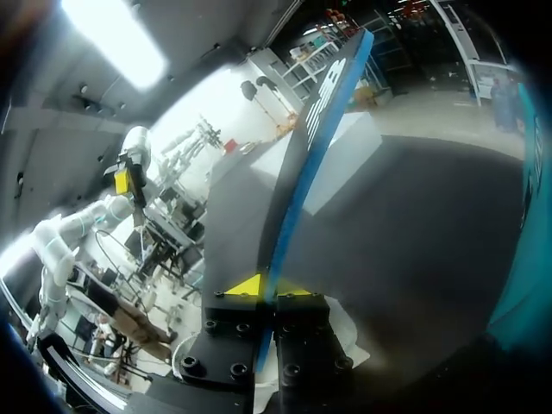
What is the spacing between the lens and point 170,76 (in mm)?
3143

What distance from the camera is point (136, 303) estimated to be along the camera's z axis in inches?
132.35

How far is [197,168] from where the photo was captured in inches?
160.29

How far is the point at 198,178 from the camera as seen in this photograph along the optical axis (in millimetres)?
4143

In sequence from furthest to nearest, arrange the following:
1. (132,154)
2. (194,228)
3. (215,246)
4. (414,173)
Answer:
(194,228)
(215,246)
(132,154)
(414,173)

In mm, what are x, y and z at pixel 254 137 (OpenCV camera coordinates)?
(-426, -1849, 4463)

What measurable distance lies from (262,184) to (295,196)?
0.709 metres

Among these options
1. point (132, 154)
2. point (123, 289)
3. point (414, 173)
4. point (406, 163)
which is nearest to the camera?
point (414, 173)

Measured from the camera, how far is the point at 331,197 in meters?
0.394

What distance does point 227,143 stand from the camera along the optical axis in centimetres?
372.8

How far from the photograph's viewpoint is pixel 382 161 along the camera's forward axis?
0.351m

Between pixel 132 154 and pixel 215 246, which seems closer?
pixel 132 154

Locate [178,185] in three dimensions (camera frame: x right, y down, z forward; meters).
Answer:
(-1.881, -0.493, 3.400)

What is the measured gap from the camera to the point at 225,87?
12.374ft

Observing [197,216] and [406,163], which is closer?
[406,163]

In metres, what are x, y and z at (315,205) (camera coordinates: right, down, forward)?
(0.097, -0.007, 0.389)

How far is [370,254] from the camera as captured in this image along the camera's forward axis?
0.236m

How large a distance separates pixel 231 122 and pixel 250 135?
2.021 feet

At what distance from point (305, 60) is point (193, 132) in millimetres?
3224

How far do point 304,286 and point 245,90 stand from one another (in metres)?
4.777

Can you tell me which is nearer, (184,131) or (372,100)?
(184,131)

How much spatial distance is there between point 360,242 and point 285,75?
5.262 metres

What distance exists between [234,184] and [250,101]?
3.945m
